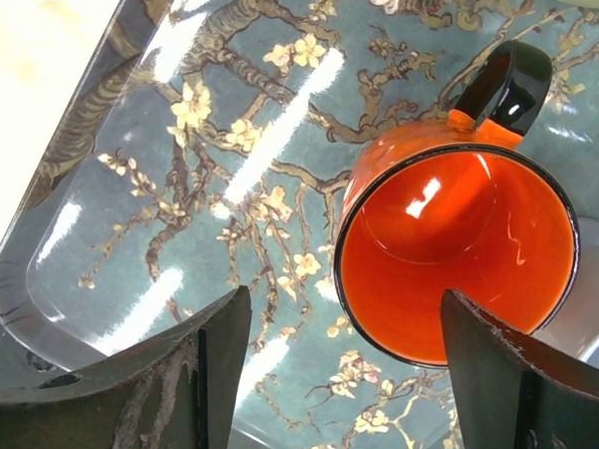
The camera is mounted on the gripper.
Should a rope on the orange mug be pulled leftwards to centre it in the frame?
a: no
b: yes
b
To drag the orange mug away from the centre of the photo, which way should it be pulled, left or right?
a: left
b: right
b
